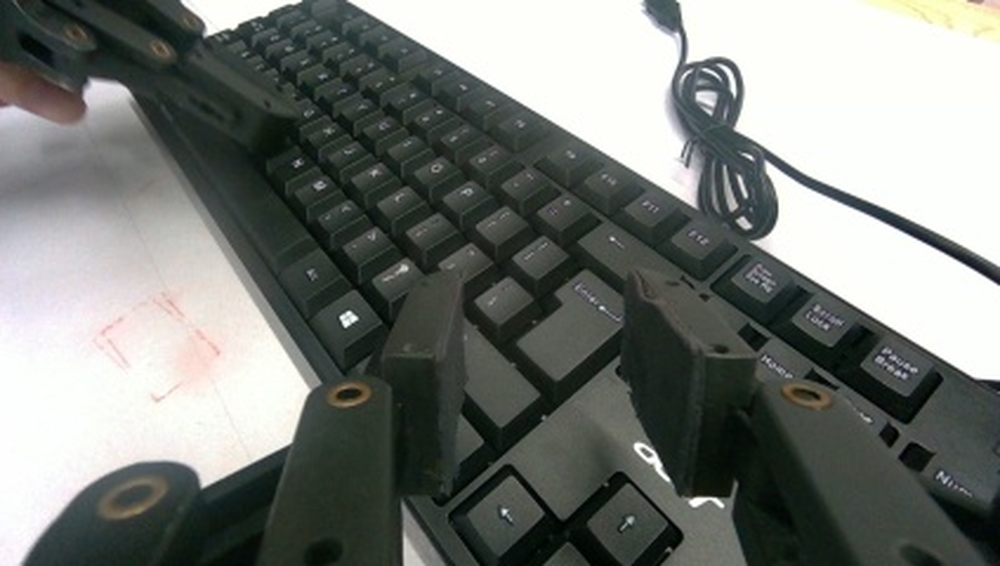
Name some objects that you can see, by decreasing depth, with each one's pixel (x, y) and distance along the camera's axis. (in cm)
black USB cable: [734, 187]; 19.4 cm
black keyboard: [402, 166]; 19.4 cm

